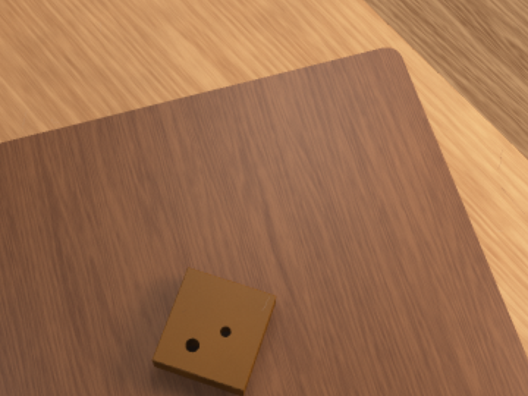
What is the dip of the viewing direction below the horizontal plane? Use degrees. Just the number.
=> 65
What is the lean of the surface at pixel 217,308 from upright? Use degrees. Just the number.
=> 90
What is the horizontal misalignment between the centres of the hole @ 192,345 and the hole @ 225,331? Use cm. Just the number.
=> 2
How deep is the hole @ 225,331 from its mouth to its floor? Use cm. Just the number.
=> 1
